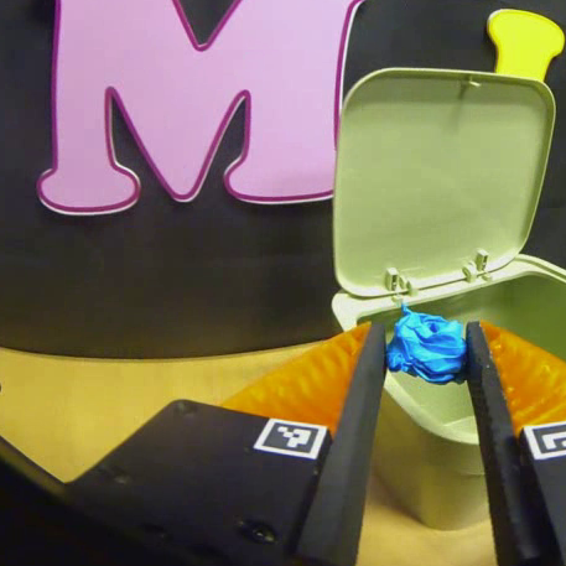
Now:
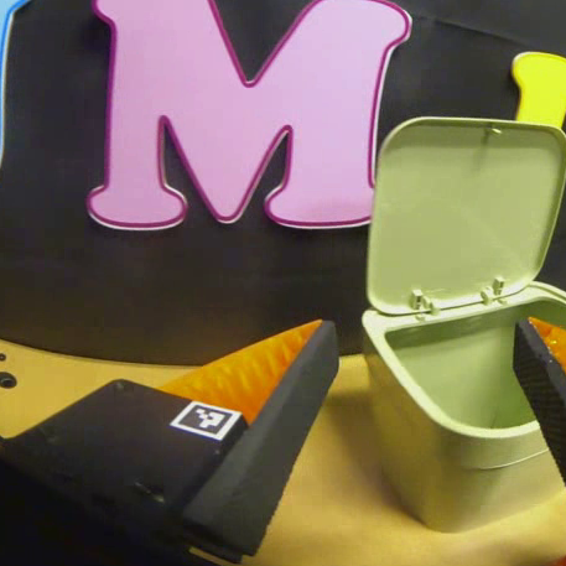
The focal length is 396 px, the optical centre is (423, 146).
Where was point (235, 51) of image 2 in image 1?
[187, 14]
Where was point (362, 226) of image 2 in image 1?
[328, 198]
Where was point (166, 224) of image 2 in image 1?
[120, 207]
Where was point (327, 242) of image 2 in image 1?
[293, 218]
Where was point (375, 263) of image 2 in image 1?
[343, 239]
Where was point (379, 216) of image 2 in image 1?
[344, 184]
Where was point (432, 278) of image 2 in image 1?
[408, 254]
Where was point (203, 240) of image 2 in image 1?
[160, 223]
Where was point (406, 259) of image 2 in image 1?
[378, 233]
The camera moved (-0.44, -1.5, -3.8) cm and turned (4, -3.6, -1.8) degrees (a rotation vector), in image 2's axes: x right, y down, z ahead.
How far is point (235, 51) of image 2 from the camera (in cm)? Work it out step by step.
Match in image 1: (187, 14)
Lens distortion: too large to triangulate
Depth ≈ 37.7 cm
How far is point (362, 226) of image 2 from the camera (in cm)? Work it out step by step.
Match in image 1: (328, 198)
Lens distortion: too large to triangulate
Depth ≈ 49.7 cm
